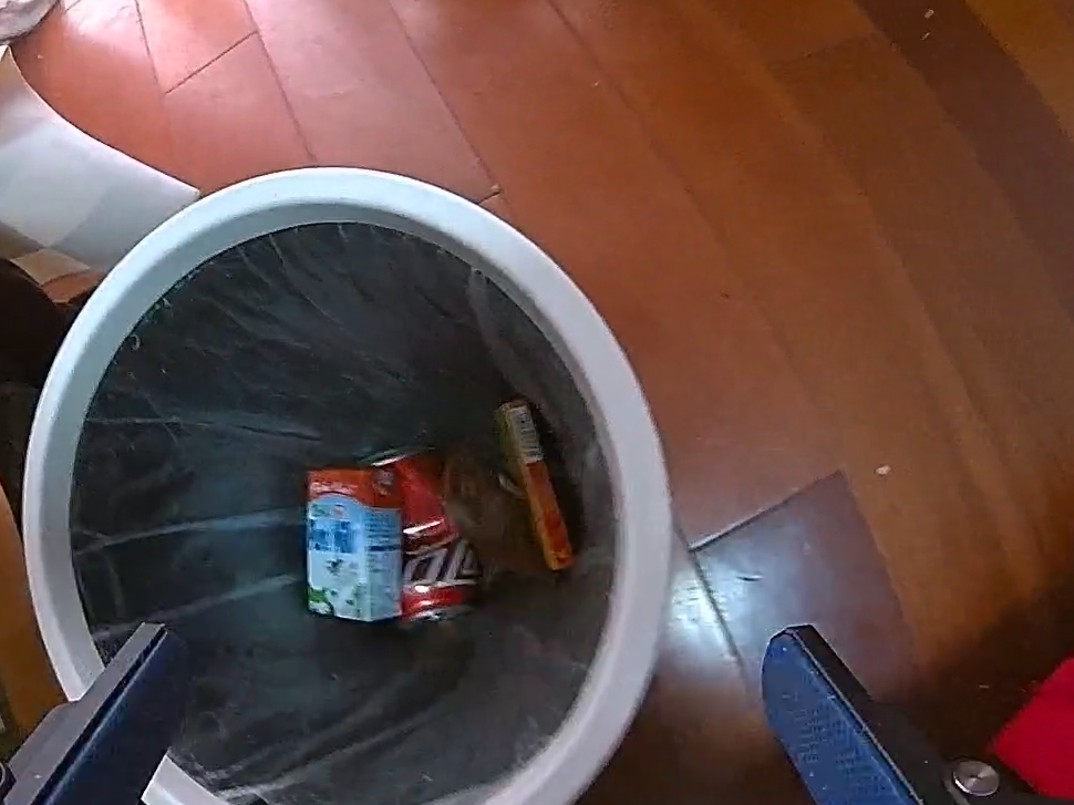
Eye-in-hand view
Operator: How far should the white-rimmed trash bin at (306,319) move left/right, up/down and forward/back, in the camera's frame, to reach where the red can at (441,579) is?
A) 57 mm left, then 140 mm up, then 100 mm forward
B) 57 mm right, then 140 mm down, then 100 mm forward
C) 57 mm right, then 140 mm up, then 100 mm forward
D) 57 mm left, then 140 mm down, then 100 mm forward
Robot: B
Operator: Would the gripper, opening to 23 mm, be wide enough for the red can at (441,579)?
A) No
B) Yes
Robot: A
